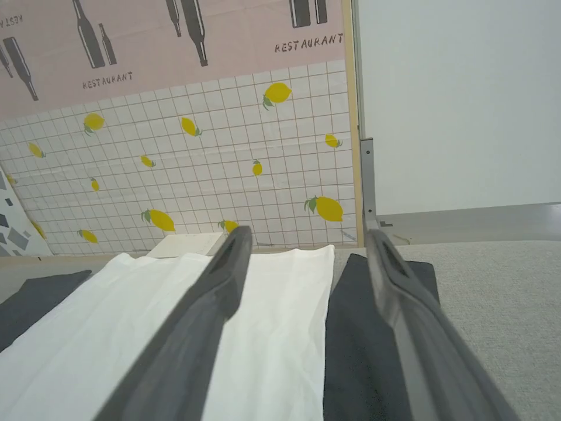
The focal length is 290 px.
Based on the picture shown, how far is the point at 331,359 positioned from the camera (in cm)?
23.5

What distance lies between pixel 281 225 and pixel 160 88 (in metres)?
0.542

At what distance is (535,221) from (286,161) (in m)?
0.919

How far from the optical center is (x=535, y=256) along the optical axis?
326 millimetres

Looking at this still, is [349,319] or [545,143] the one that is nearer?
[349,319]

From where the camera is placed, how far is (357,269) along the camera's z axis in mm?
339

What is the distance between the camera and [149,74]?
2.717ft

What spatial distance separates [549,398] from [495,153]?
940 millimetres

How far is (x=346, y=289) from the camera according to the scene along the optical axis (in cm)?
31.1

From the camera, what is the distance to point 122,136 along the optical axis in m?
0.933

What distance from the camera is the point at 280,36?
0.719 m

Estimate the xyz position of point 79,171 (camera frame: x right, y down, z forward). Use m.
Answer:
(-0.694, -0.137, 1.024)

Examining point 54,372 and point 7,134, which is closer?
point 54,372

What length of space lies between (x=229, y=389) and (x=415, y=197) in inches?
37.94

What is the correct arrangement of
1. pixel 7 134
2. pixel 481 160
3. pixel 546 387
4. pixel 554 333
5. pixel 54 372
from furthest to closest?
pixel 7 134 → pixel 481 160 → pixel 54 372 → pixel 554 333 → pixel 546 387

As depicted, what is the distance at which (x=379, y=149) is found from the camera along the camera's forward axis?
3.178 ft

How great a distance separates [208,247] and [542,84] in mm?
1129

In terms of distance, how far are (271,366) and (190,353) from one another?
0.202 m

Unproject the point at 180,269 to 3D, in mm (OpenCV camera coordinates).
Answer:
(-141, 84, 420)

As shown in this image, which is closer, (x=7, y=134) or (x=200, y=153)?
(x=200, y=153)

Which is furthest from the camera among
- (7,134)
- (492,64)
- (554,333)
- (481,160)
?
(7,134)

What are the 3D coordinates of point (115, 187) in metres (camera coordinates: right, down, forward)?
(-0.568, -0.080, 1.025)

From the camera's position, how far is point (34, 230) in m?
1.201
